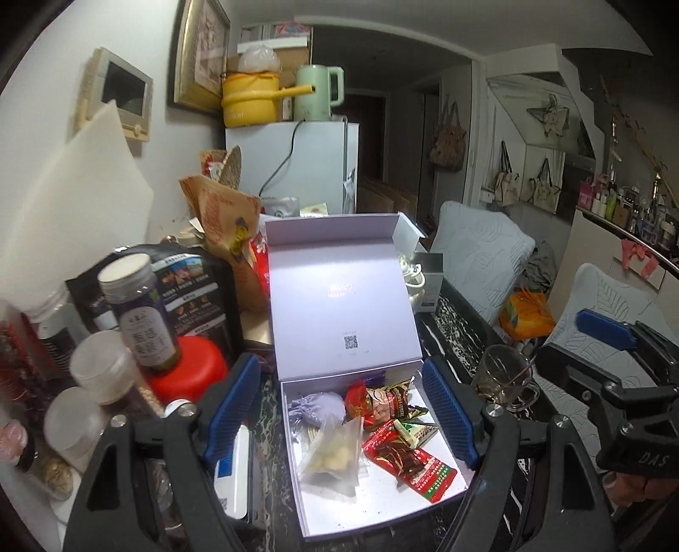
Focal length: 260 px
Prompt: Quick one: the purple-labelled bottle at [141, 314] or the open lilac gift box at [339, 297], which is farther out from the camera?
Response: open lilac gift box

Prompt: Let me check the distance from the red-lidded jar at [186, 374] to the purple-labelled bottle at [141, 314]. Use mm.
Response: 82

Prompt: How far is pixel [378, 107] from where the picture was taken in mm?
Response: 3167

Prompt: Work out which of pixel [276, 187] and the black snack bag at [191, 289] is closer to the camera.
Response: black snack bag at [191, 289]

Prompt: Tell me the distance from the viewpoint to the red-lidded jar at [186, 374]. Use mm.
Response: 230

Prompt: Range to the lilac drawstring pouch at [316, 405] in mm?
Response: 323

Prompt: How much distance separates the camera from the green triangular packet at [413, 430] in mm?
Response: 303

Prompt: Can you tell if pixel [160, 260] is more than 100 millimeters away from the camera?
Response: Yep.

